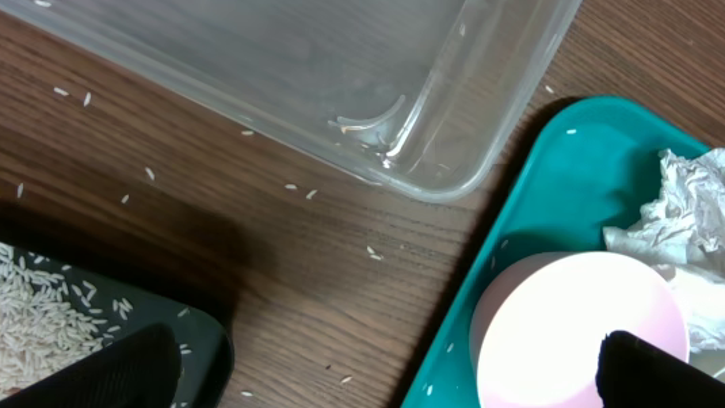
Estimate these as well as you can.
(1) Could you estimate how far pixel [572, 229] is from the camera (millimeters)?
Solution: approximately 259 millimeters
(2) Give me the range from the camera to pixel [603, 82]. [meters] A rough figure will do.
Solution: approximately 0.25 meters
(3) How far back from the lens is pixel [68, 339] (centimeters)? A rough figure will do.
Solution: approximately 23 centimeters
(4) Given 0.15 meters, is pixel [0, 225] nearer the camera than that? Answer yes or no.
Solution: no
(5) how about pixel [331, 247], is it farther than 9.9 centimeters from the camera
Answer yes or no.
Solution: yes
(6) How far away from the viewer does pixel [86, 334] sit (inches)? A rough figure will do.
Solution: approximately 9 inches
